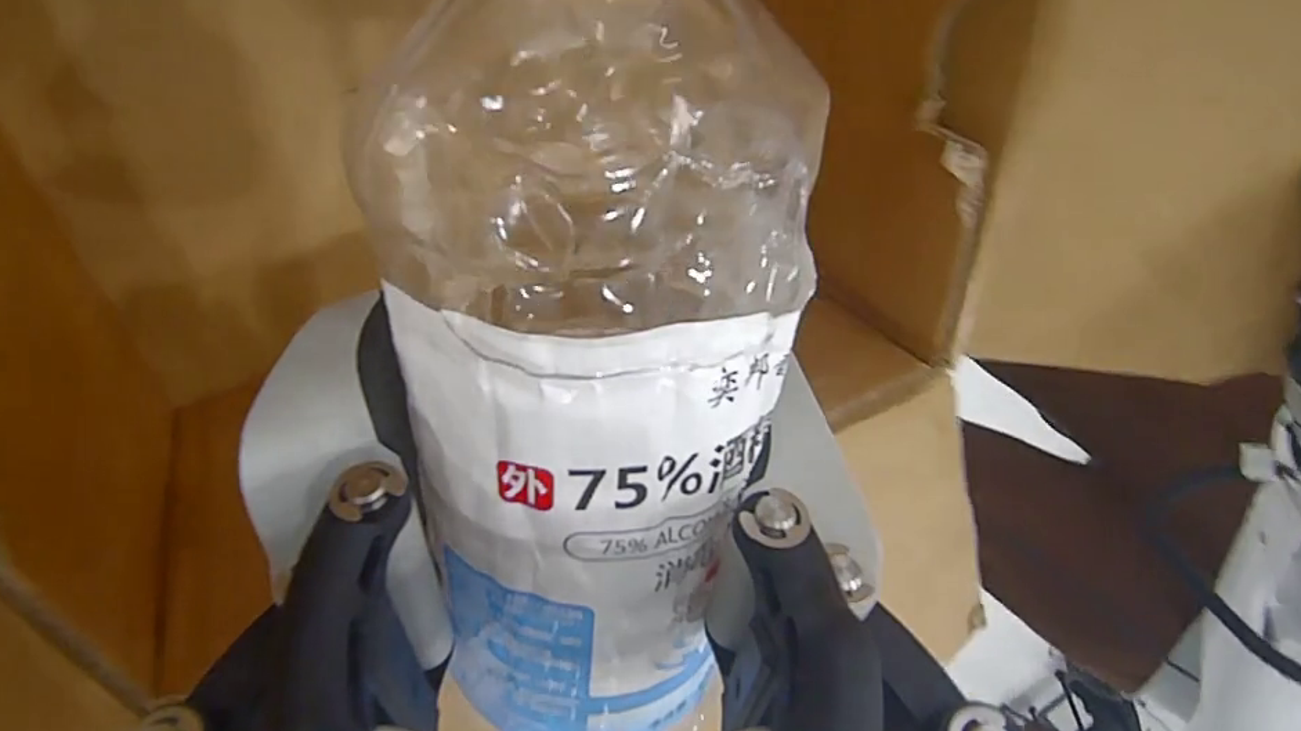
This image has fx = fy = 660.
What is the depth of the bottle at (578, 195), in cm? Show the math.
True span ≈ 5.9 cm
Opposite edges: (349, 176), (806, 214)
Span in pixels = √((806 - 349)² + (214 - 176)²) = 459 px
Distance = focal length · true span / span in pixels = 660 · 5.9 / 459 = 8.5 cm
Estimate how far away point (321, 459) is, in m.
0.10
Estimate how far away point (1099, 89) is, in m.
0.19
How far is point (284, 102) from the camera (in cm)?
24.6
